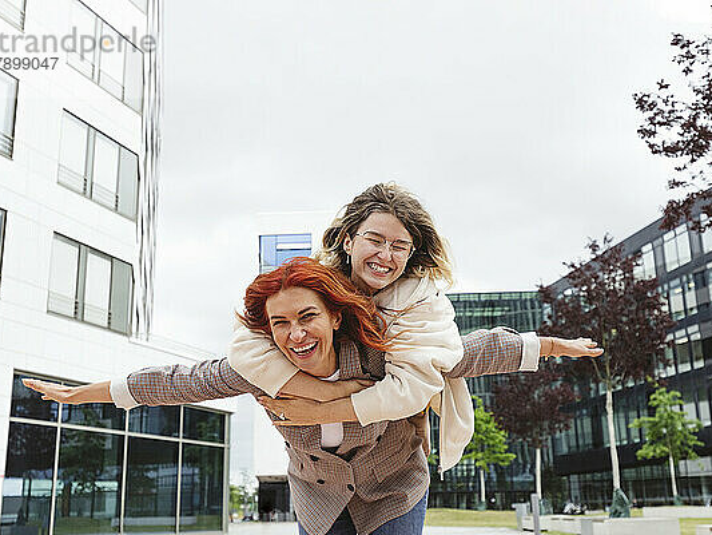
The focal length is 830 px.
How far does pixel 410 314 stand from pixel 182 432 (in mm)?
18466

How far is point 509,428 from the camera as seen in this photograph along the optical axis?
36390mm

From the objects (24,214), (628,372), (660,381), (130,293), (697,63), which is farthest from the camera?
(660,381)

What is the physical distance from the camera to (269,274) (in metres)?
2.93

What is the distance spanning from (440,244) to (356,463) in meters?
0.94

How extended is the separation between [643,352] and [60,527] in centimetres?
1526

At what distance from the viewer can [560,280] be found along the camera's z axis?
2168 inches

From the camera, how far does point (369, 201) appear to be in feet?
11.0

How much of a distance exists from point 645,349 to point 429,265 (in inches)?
818

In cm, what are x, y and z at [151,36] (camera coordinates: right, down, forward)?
(-511, -577, 2088)

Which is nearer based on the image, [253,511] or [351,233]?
[351,233]

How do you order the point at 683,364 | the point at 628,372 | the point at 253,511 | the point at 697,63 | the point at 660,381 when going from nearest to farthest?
the point at 697,63 < the point at 628,372 < the point at 660,381 < the point at 683,364 < the point at 253,511

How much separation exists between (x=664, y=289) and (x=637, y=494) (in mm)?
12142

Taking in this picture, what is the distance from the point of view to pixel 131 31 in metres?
19.7

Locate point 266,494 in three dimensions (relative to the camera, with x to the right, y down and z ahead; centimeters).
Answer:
(-573, 1450, 5339)

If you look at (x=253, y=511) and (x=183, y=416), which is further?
(x=253, y=511)

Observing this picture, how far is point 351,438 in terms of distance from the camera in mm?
2977

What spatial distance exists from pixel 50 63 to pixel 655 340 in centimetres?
1674

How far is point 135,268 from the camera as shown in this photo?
1998 cm

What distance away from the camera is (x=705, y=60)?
35.5 feet

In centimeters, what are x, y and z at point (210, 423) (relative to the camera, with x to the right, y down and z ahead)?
(-382, 409, 2190)

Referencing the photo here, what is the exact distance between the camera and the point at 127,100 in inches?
761

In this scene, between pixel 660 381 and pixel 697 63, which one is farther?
pixel 660 381
